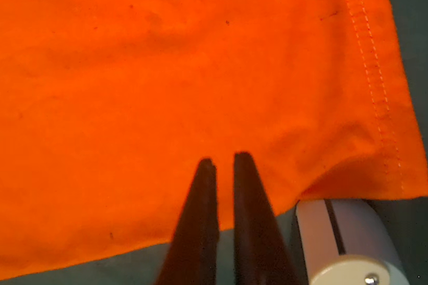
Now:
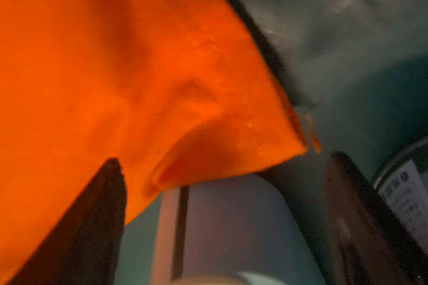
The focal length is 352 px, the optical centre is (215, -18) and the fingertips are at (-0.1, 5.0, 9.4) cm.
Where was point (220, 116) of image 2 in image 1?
[372, 154]
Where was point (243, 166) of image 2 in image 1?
[385, 193]
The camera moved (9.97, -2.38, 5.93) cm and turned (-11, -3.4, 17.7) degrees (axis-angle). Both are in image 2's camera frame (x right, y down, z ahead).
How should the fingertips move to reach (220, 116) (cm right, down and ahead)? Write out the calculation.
Match in image 1: (372, 154)
Lens distortion: small
With the camera's turn undone = (372, 154) rotated by (11, 3.4, -17.7) degrees = (421, 26)
Parallax in x = 421 - 220 = 201 px
Pixels from centre = 421 - 215 = 206 px
Depth = (focal length * move right - pixels from centre * move ahead) / parallax = (352 * 9.97 - 206 * 5.93) / 201 = (3509.44 - 1221.58) / 201 = 2287.86 / 201 = 11.4 cm
Right of the camera: about 0.2 cm
Down from the camera: about 4.1 cm
From the fingertips = (right, down, depth) - fingertips = (0.2, 4.1, 11.4) - (-0.1, 5.0, 9.4) = (0.3, -0.9, 2.0) cm
Between the fingers? no
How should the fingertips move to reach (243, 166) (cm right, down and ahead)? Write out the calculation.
Match in image 1: (385, 193)
Lens distortion: small
With the camera's turn undone = (385, 193) rotated by (11, 3.4, -17.7) degrees = (442, 56)
Parallax in x = 442 - 243 = 199 px
Pixels from centre = 442 - 215 = 227 px
Depth = (focal length * move right - pixels from centre * move ahead) / parallax = (352 * 9.97 - 227 * 5.93) / 199 = (3509.44 - 1346.11) / 199 = 2163.33 / 199 = 10.9 cm
Right of the camera: about 0.9 cm
Down from the camera: about 5.4 cm
From the fingertips = (right, down, depth) - fingertips = (0.9, 5.4, 10.9) - (-0.1, 5.0, 9.4) = (1.0, 0.4, 1.5) cm
Between the fingers? maybe
